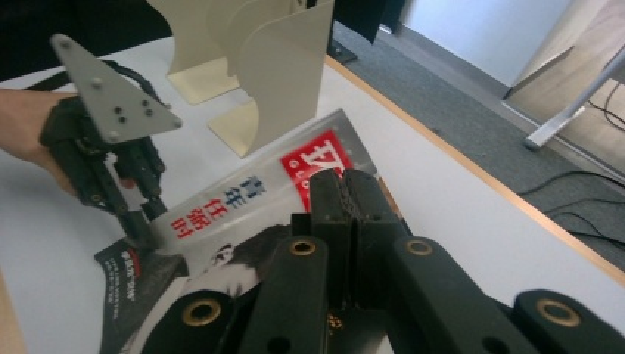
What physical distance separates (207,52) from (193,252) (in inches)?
13.91

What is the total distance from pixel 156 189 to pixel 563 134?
6.153 feet

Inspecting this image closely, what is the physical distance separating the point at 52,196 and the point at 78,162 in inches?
6.14

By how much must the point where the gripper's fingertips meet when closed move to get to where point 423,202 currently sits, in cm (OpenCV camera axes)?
(13.3, 2.7, 29.3)

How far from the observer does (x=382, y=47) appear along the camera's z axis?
1.873 meters

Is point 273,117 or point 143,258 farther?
point 273,117

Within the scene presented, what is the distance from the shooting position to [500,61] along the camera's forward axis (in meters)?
1.580

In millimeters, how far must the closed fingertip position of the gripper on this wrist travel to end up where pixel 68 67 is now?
201

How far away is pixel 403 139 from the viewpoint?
47.1 cm

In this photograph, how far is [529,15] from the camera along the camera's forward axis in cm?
140.2

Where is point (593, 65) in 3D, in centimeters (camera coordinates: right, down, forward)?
(175.6, -69.3, 198.8)

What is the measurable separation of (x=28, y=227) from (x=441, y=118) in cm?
154.2

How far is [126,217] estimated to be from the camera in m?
0.277

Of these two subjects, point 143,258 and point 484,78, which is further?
point 484,78

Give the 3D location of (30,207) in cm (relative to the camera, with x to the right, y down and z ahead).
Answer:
(-30.8, 3.4, 34.8)

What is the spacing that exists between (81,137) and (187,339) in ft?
0.860

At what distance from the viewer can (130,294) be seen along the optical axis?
30.0 cm

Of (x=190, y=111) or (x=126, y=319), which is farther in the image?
(x=190, y=111)

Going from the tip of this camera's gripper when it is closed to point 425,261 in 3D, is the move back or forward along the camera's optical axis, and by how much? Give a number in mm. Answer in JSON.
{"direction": "back", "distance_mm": 48}

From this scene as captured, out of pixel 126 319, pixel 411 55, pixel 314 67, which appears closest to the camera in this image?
pixel 126 319

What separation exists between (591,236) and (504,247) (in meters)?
1.192

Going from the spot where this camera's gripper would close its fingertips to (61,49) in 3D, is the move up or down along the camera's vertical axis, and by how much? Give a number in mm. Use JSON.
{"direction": "up", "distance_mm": 86}

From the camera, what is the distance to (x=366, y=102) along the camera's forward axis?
0.517 meters

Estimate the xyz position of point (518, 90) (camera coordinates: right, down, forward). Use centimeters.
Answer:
(112.0, -46.6, 172.7)

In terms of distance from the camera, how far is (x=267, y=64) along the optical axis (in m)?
0.345

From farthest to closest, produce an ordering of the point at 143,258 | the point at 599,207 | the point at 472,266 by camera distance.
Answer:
1. the point at 599,207
2. the point at 472,266
3. the point at 143,258

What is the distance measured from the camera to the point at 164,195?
37.4 centimetres
